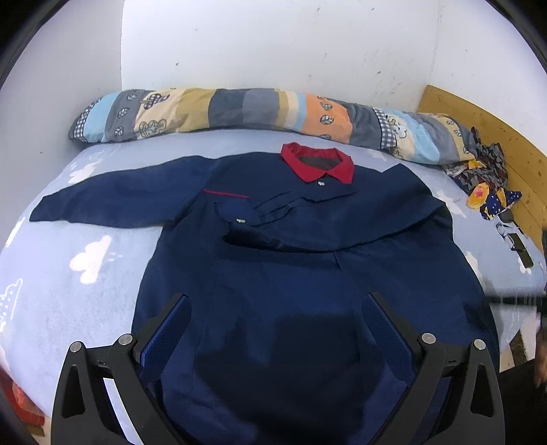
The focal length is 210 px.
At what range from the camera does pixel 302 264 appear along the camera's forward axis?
268mm

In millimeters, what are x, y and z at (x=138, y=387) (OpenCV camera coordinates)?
(-41, 46, 41)

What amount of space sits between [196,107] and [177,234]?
496mm

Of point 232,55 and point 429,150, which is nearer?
point 429,150

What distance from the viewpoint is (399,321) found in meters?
0.076

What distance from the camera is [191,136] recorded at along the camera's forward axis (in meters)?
0.569

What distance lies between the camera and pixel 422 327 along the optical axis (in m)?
0.213

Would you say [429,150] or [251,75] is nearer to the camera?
[429,150]

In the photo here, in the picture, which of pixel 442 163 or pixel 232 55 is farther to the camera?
pixel 232 55

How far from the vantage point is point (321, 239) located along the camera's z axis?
305 millimetres

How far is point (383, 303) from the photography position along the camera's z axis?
91 millimetres

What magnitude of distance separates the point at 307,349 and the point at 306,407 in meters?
0.062

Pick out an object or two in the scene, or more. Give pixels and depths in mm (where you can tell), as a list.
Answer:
- long patchwork bolster [256, 113]: 585 mm
- light blue bed sheet [68, 274]
- navy work jacket [307, 274]: 258 mm
- red collar [317, 166]: 454 mm
- wooden headboard [495, 130]

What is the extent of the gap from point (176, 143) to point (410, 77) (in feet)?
4.664

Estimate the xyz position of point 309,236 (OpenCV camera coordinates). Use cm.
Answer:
(4.8, 0.4, 30.6)

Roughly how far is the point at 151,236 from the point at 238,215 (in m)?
0.136

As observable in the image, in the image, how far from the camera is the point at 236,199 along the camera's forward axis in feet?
1.127

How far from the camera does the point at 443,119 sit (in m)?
0.644
